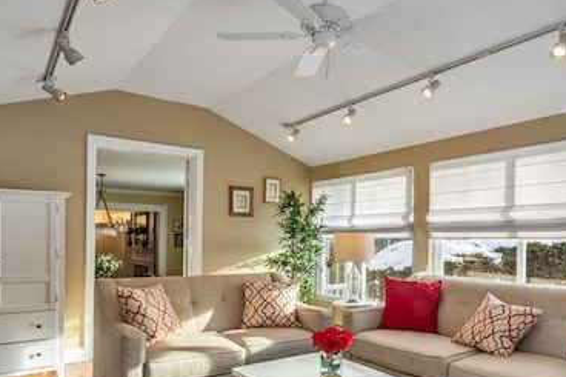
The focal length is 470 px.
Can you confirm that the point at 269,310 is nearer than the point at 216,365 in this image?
No

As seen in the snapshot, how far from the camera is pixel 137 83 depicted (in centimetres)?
509

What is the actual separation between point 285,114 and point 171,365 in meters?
3.08

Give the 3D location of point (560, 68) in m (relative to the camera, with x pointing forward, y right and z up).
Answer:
(3.09, 1.92, 0.84)

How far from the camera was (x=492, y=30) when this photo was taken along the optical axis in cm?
296

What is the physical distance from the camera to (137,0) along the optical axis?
3.01 m

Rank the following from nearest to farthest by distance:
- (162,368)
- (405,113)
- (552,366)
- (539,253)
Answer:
(552,366)
(162,368)
(539,253)
(405,113)

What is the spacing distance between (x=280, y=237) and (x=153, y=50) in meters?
2.81

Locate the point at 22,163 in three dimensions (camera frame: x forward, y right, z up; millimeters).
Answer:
(4895, -2342, 194)

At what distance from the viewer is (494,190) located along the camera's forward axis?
4.00 m

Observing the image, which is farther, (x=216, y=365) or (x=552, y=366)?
(x=216, y=365)

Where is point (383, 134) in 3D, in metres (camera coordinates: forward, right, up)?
(4.96, 1.08, 0.56)

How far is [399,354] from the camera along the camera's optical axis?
314 centimetres

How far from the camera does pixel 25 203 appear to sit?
4.30 metres

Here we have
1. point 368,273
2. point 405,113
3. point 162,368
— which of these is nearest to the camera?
point 162,368

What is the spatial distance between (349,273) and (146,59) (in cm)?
301

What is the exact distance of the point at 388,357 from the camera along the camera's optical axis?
325 centimetres

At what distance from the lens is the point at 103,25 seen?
3.31 m

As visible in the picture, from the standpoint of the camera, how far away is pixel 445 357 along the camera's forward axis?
2843 mm

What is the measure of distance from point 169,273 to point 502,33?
8.17 metres

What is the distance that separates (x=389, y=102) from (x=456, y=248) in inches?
60.9

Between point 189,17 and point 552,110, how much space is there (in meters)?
2.77

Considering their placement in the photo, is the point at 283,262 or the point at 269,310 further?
the point at 283,262
